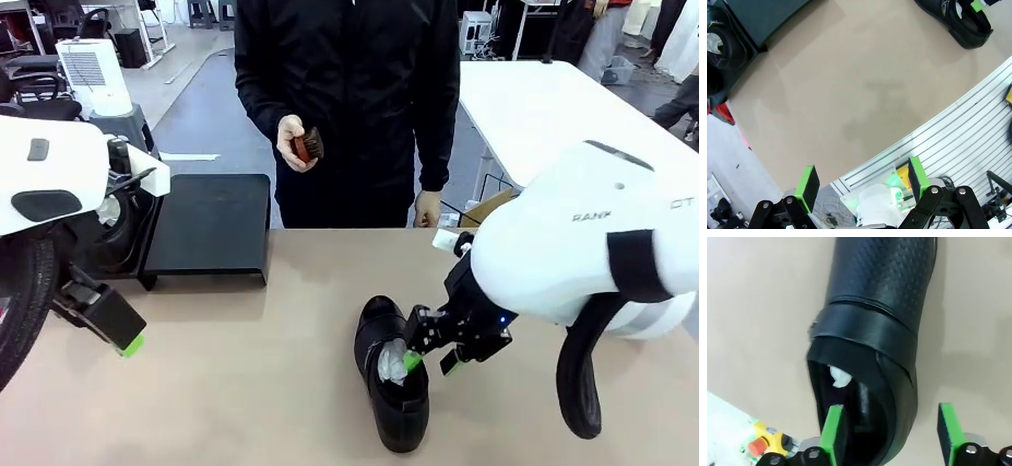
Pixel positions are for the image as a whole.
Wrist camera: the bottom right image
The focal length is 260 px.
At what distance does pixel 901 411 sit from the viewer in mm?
165

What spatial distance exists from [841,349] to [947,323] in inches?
4.00

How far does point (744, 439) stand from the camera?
61.6 centimetres

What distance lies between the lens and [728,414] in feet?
2.079

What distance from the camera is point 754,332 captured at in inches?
13.31

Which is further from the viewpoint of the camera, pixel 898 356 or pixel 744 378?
pixel 744 378

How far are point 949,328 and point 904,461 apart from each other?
166 millimetres

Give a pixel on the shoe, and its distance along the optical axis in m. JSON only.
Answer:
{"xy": [880, 270], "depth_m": 0.163}

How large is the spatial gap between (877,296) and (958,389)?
0.123 meters

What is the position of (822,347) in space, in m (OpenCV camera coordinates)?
(-0.023, -0.002, 0.164)

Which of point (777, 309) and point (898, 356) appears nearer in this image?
point (898, 356)

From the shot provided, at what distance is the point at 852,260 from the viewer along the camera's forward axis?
0.171 meters

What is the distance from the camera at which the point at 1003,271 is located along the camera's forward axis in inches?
6.92

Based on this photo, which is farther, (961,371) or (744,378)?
(744,378)

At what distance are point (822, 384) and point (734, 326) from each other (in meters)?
0.230

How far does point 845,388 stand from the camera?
0.204 m

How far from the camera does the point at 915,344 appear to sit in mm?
177

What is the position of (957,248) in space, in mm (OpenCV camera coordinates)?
(76, -81, 187)

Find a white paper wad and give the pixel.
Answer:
(840, 376)
